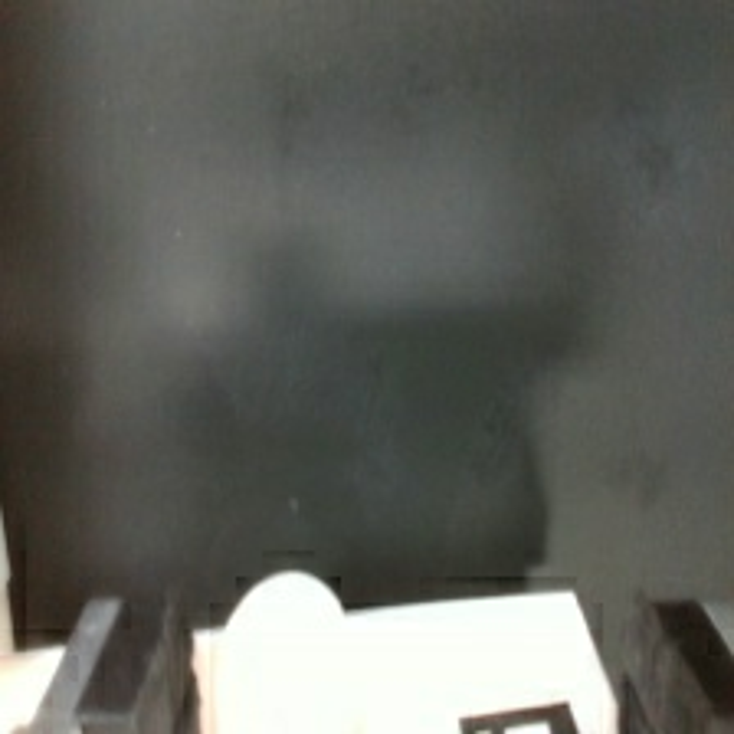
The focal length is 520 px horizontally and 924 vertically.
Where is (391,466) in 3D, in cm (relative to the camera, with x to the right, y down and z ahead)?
(0.4, 1.2, 10.3)

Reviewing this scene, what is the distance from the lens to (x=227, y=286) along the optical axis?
91 mm

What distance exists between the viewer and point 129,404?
0.094 m

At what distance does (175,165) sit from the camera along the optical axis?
85 millimetres

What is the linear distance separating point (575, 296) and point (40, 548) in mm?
105

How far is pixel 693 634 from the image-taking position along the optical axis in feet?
0.242

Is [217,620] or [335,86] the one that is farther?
[217,620]

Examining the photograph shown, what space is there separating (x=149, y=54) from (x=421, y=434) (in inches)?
2.38

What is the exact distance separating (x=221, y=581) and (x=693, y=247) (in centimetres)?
9.9

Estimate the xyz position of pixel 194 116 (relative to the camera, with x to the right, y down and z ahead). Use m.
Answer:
(-0.029, -0.022, 0.084)

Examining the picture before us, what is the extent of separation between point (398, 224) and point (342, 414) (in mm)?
23

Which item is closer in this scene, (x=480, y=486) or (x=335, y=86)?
(x=335, y=86)

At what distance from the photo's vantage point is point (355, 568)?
0.352ft

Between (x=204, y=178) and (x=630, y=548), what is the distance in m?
0.098

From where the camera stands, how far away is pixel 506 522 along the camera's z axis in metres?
0.109

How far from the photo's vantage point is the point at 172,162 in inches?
3.36

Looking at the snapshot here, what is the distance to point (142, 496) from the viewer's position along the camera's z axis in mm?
99

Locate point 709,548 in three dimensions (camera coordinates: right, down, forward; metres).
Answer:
(0.076, 0.024, 0.117)

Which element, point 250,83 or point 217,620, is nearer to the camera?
point 250,83

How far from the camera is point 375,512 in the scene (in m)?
0.105

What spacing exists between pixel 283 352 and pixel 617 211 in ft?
0.208
